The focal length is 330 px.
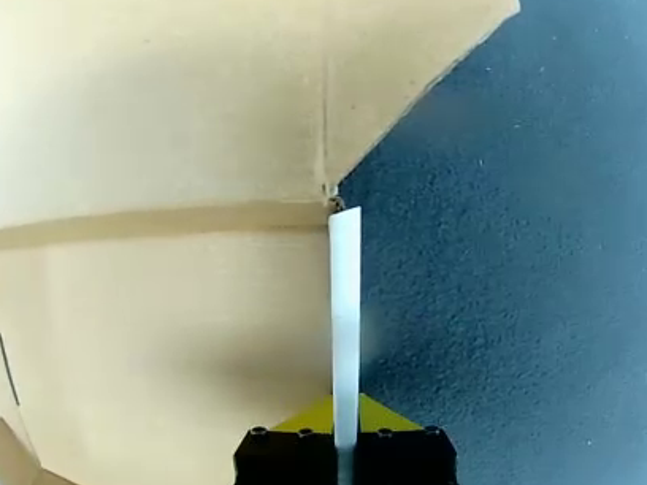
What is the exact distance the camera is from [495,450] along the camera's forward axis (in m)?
0.099

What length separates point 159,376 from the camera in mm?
102

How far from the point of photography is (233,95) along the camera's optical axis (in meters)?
0.105

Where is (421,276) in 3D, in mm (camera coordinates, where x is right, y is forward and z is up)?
(30, 101, -10)

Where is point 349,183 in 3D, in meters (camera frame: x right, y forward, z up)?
(0.008, 0.102, 0.018)

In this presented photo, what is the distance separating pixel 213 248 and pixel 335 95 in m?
0.064

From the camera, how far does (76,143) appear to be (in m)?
0.109

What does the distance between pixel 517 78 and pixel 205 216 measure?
0.397ft

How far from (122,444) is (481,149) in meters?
0.184

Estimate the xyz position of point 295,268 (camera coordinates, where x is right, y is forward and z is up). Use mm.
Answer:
(-9, 105, -8)

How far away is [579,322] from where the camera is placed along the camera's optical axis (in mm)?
96

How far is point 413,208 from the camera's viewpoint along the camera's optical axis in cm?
10.1

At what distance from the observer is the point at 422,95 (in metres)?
0.100

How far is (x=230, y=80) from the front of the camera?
0.343ft

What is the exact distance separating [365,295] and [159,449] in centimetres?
10.5

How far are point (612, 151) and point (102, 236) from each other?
20.6 centimetres

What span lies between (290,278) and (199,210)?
0.039m

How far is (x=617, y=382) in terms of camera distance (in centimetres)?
9.5
